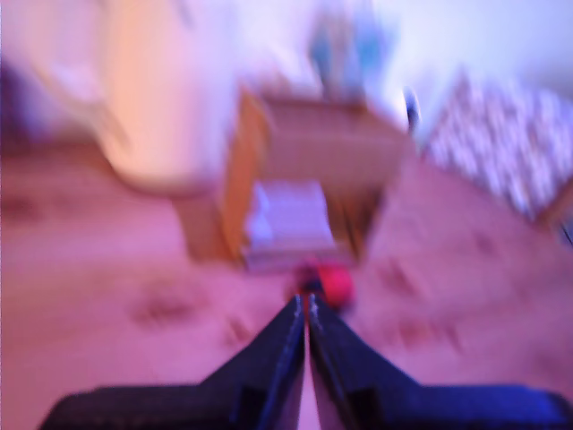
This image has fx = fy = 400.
What's the depth to the surface at <78, 216>? [cm]

37.5

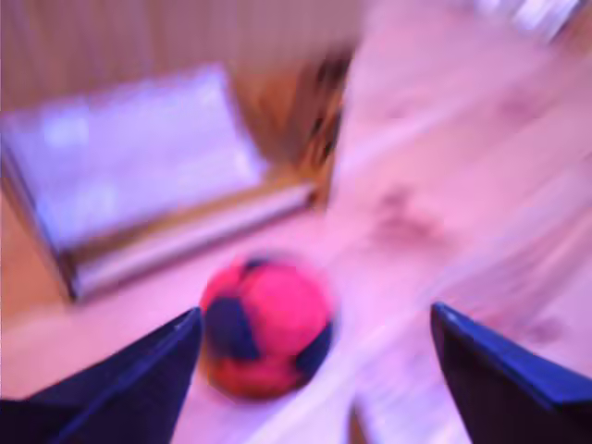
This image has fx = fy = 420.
What's the depth to the surface at <231, 247>? [cm]

23.1

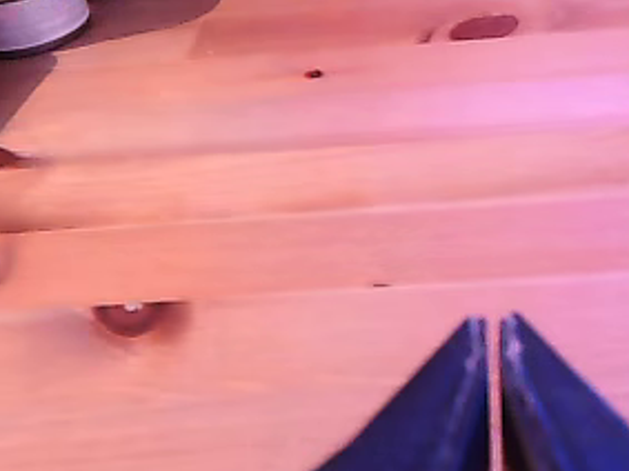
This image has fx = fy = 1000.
What's the depth to the surface at <407, 458>? [cm]

9.3

